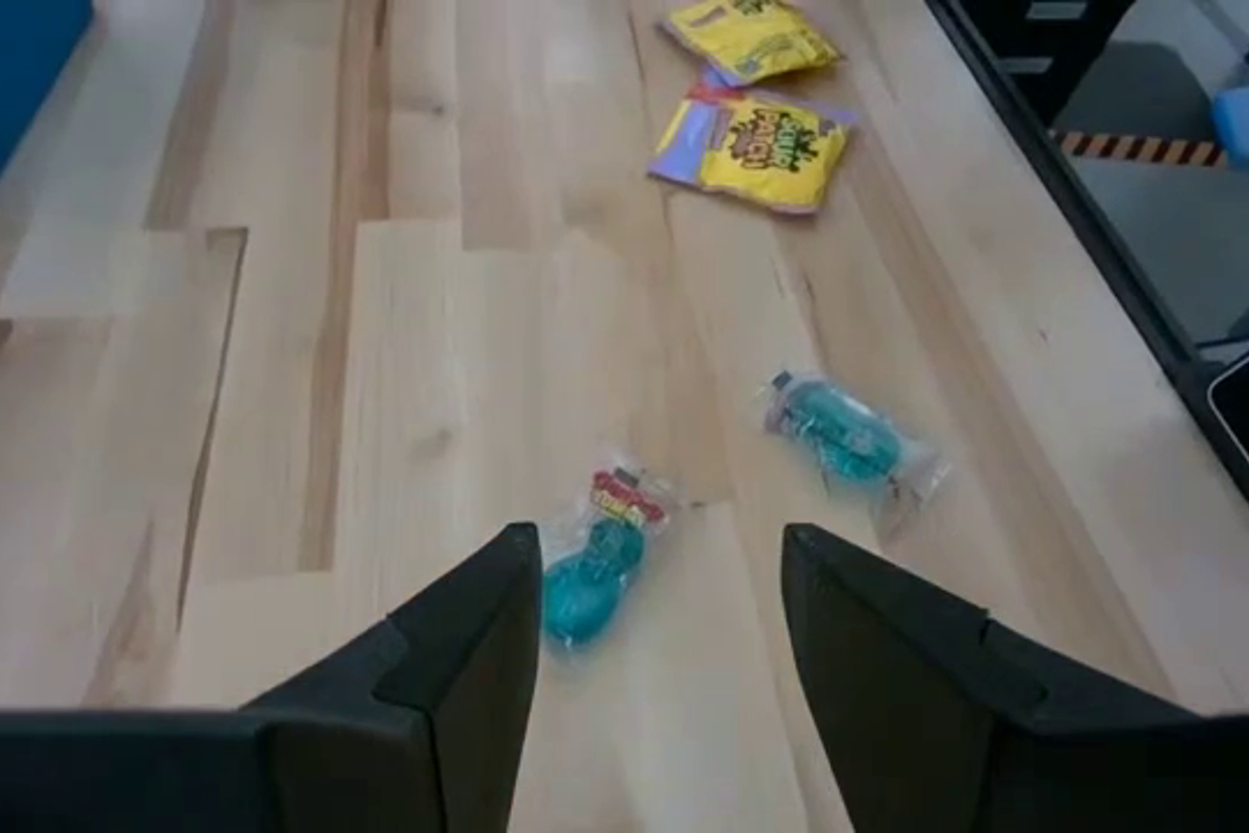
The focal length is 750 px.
farther from lens, the teal candy near (586, 581) or the yellow packet near (787, 45):
yellow packet
